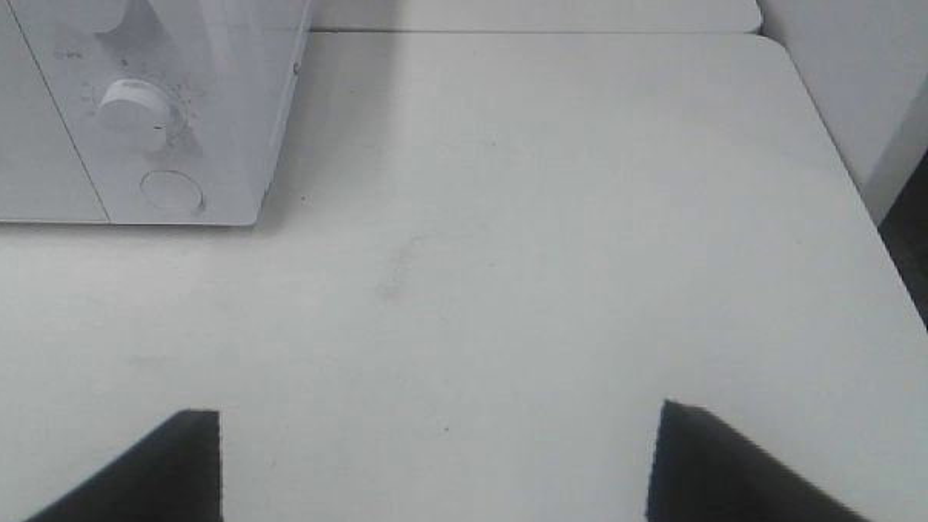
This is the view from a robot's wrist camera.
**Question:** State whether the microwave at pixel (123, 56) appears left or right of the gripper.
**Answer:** left

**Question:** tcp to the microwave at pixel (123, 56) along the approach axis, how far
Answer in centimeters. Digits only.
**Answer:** 30.7

